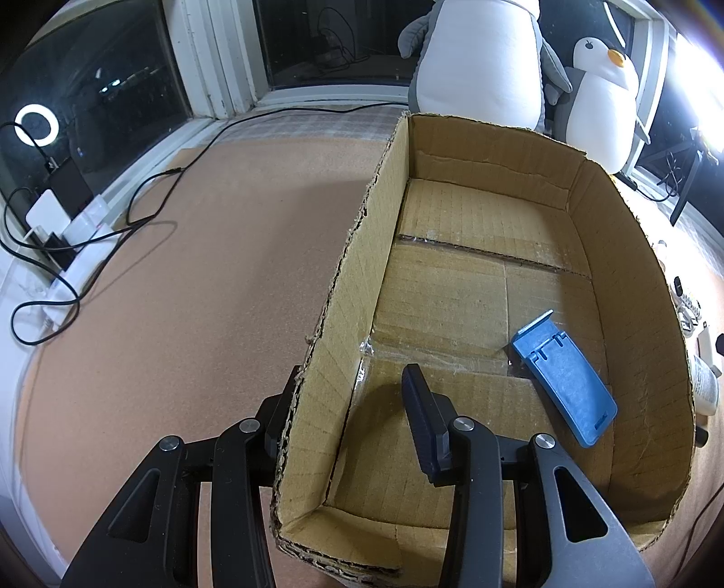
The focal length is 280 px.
What is the distance between the camera and the surface at <256, 315>?
Answer:
16 cm
What is the distance between the camera and the surface at <364, 206>?
Answer:
11 cm
What is the distance between the camera and the surface at <260, 314>?
Answer:
16 cm
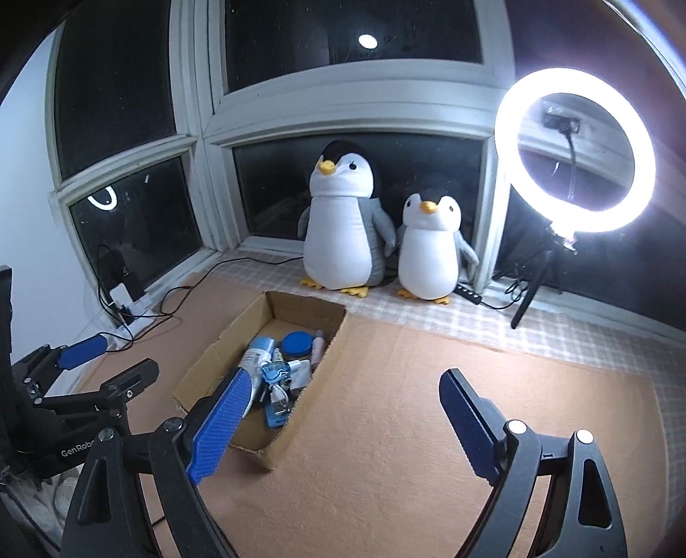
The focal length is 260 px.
What is the distance between the camera and the surface at <337, 393>?
Answer:
36 cm
What is the distance between the camera and the surface at <318, 147>?
Answer:
53 cm
What is the distance between the camera and the surface at <544, 159>?
Answer:
33 cm
